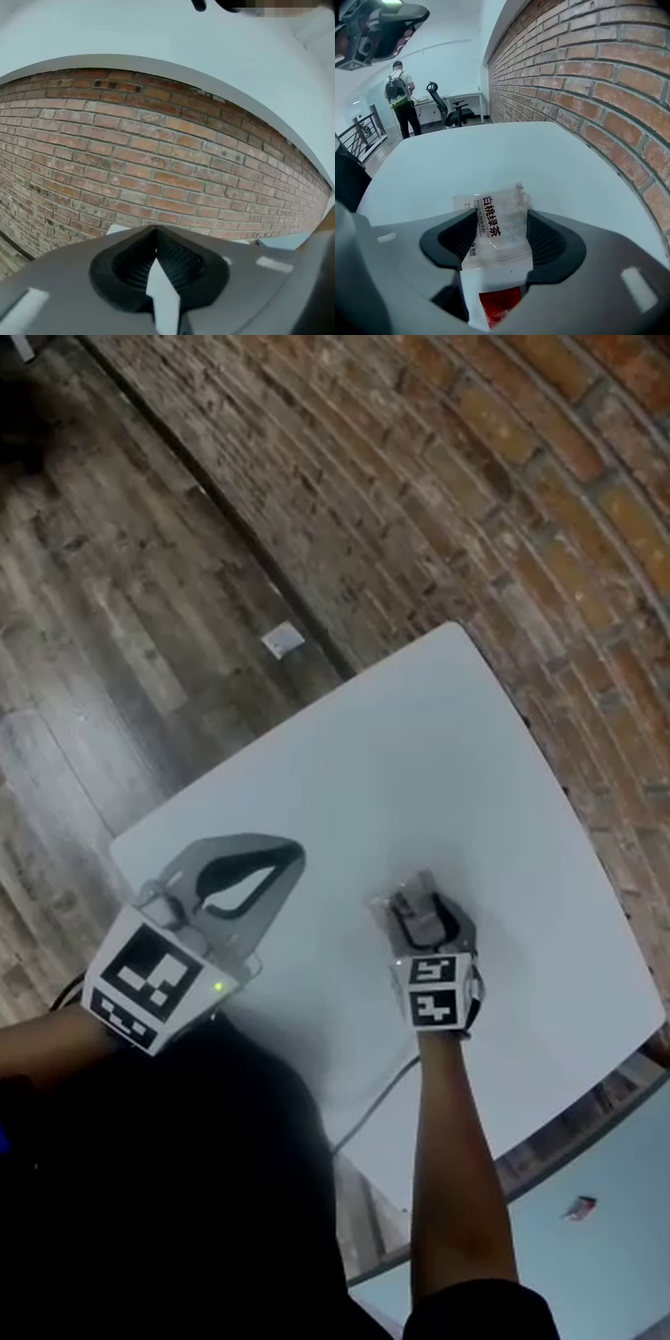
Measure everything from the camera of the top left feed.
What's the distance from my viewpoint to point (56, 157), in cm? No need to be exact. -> ~40 cm.
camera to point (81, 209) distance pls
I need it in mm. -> ~442 mm.
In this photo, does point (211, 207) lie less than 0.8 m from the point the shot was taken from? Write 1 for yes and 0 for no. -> 1
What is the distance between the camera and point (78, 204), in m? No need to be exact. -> ~0.44 m.
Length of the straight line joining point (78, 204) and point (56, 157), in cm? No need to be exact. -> ~26 cm.
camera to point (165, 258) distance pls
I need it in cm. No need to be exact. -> ~9 cm.
